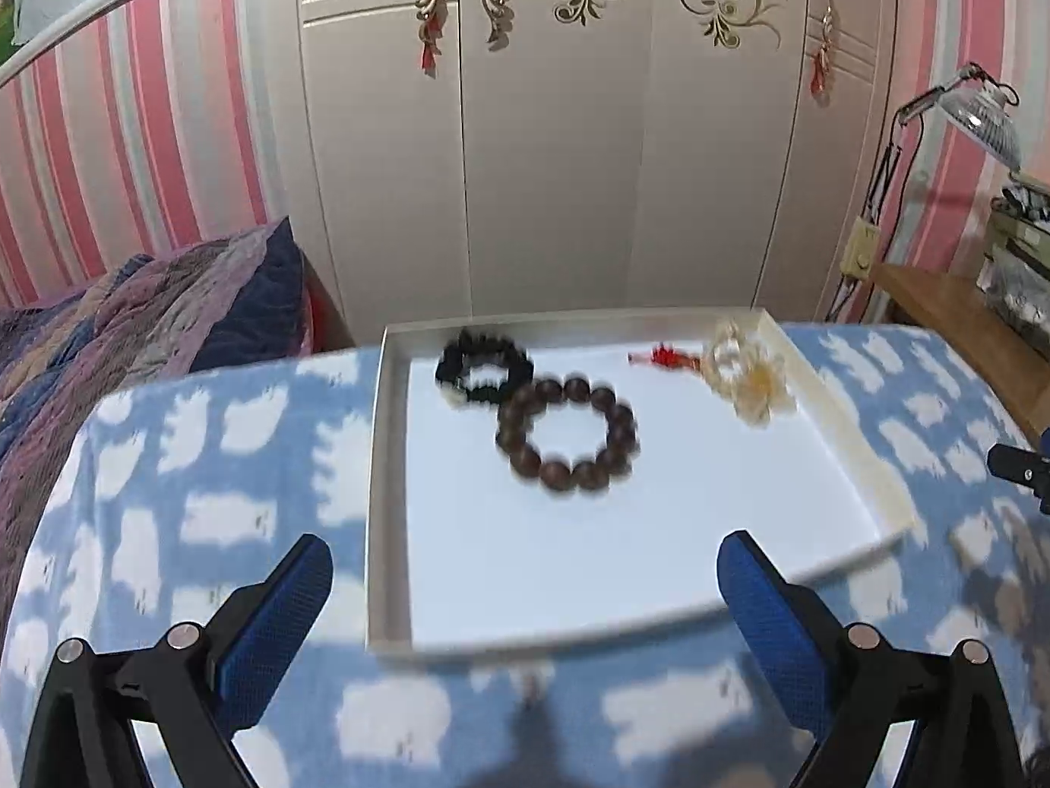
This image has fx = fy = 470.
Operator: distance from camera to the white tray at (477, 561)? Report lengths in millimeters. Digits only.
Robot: 245
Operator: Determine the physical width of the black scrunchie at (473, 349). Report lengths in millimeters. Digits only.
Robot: 69
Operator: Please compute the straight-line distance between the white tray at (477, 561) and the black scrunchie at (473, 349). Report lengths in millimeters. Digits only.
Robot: 161
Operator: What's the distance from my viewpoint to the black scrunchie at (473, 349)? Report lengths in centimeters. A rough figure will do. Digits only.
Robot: 34
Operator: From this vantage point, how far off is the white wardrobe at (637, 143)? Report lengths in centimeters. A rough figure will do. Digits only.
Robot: 90
